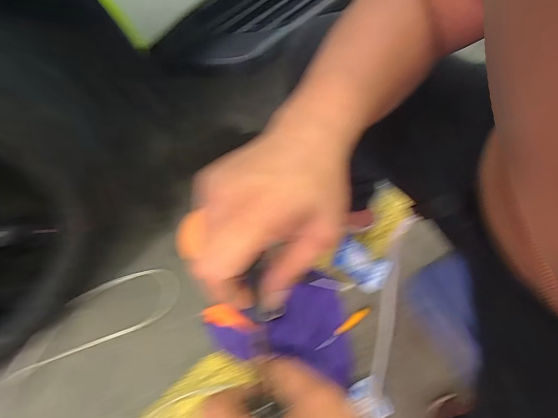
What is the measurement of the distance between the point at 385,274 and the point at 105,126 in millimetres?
646

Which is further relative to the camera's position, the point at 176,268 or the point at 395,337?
the point at 176,268

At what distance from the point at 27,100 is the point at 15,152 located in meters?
0.091

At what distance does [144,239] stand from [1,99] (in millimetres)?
439

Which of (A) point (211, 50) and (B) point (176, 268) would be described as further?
(B) point (176, 268)

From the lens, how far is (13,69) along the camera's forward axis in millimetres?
397

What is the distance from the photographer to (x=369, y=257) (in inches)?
30.02

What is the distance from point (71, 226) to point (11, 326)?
241mm

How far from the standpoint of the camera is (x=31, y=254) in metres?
0.604

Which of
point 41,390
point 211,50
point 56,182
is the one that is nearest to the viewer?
point 56,182

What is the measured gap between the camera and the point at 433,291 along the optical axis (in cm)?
62.2

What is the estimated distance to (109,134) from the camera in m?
0.663

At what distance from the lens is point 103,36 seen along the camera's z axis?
488mm

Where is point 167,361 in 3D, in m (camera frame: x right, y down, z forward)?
(-0.226, 0.309, 0.681)

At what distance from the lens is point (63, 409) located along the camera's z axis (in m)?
0.663

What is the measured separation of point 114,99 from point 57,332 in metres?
0.504

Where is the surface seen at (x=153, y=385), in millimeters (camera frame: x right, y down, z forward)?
(-249, 349, 664)

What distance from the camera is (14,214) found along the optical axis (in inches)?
20.53

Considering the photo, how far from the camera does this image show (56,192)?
537mm

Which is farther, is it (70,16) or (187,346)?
(187,346)

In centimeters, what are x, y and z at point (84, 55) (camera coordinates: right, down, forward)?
(-29.7, -23.4, 51.2)

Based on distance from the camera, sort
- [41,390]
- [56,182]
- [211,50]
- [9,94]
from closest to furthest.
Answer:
1. [9,94]
2. [56,182]
3. [211,50]
4. [41,390]

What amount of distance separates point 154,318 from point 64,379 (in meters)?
0.206
